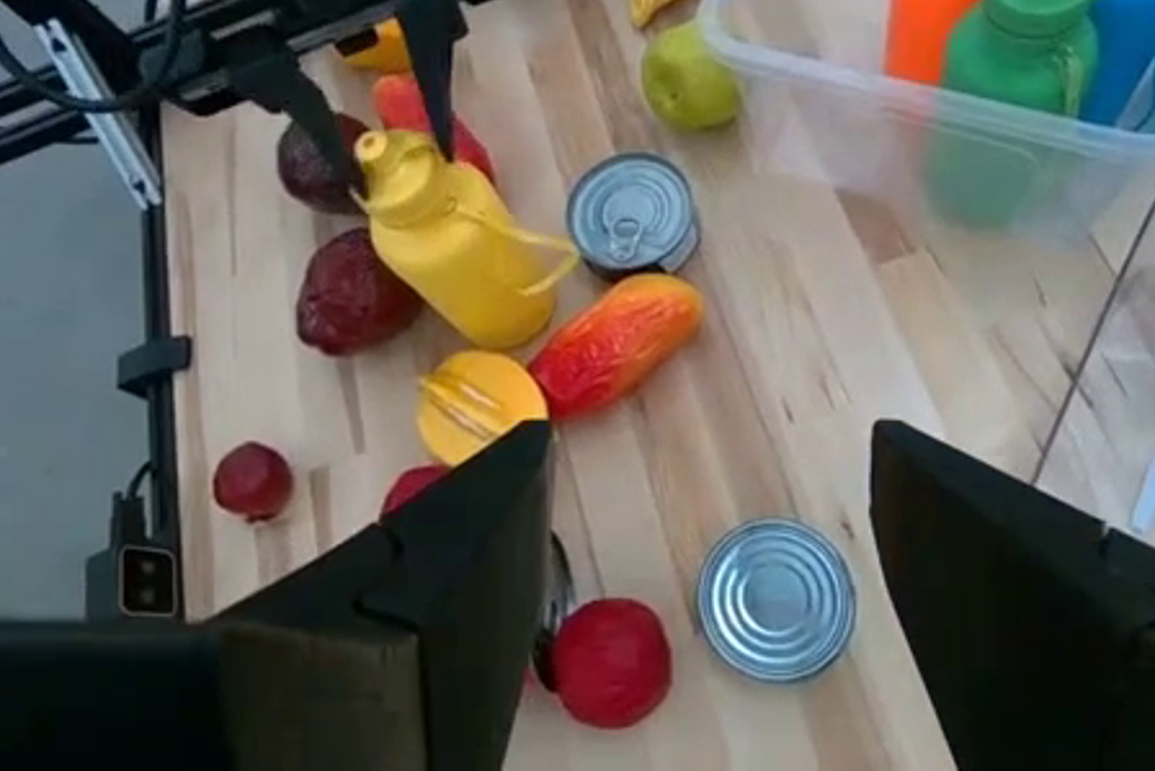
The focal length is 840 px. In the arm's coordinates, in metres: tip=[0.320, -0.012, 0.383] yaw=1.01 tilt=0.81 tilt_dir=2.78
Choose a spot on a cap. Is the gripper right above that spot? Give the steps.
Cap: pixel (390, 166)
Going straight down, the gripper lands at: (797, 631)
Offset right in the picture ≈ -0.172 m
Offset up in the picture ≈ 0.205 m
Picture right, in the arm's axes = (cos(yaw), sin(yaw)) = (cos(1.01), sin(1.01)) = (0.532, 0.847)
Picture up, in the arm's axes = (-sin(yaw), cos(yaw)) = (-0.847, 0.532)
Move = offset right × picture right + offset up × picture up = -0.172 × (0.532, 0.847) + 0.205 × (-0.847, 0.532) = (-0.265, -0.037) m
New position = tip + move = (0.320, -0.012) + (-0.265, -0.037) = (0.055, -0.049) m
Distance to move = √((-0.265)² + (-0.037)²) = 0.268 m
Lined up (within 0.02 m)? 0.268 ≥ 0.02, so no
